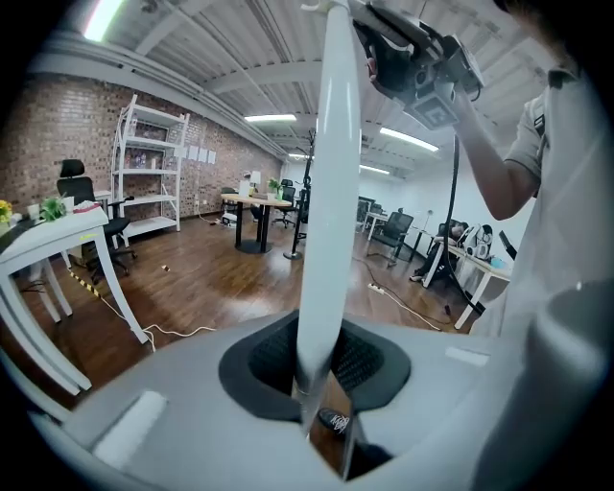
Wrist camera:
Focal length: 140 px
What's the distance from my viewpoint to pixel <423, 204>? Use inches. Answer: 145.7 inches
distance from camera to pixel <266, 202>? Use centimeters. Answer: 162.3 centimeters
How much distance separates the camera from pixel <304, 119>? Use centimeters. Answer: 305.8 centimeters
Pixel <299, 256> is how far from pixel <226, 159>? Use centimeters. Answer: 353.7 centimeters
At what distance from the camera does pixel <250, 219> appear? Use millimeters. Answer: 3818 millimeters
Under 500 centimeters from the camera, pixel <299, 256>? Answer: yes
